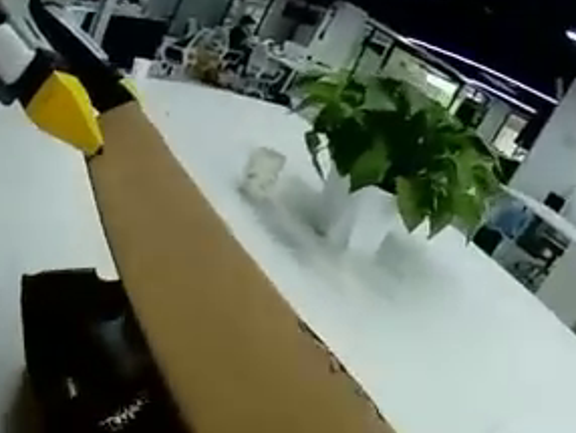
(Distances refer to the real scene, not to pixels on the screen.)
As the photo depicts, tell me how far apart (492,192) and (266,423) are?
657 mm

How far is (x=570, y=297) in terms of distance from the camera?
2572 millimetres

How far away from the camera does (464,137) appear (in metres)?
0.626

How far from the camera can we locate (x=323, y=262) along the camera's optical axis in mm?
651

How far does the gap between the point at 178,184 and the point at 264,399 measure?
0.352 feet

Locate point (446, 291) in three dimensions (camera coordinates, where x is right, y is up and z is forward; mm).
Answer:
(291, -134, 736)

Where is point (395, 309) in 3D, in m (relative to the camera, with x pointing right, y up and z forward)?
(0.159, -0.136, 0.603)

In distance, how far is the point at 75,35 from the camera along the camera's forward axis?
24.5cm

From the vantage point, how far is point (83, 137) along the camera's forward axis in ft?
0.626

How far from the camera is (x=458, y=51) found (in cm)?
574.8

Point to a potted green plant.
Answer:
(393, 154)

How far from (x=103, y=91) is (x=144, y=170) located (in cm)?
12.2

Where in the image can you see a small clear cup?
(262,172)

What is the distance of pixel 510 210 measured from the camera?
3.831 meters

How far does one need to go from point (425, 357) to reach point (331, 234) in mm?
286

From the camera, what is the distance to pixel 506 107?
545.9cm

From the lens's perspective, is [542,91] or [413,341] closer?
[413,341]

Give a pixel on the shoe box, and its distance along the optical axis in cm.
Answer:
(258, 385), 8.9 cm

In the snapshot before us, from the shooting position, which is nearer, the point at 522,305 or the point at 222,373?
the point at 222,373

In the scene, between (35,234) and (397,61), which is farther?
(397,61)
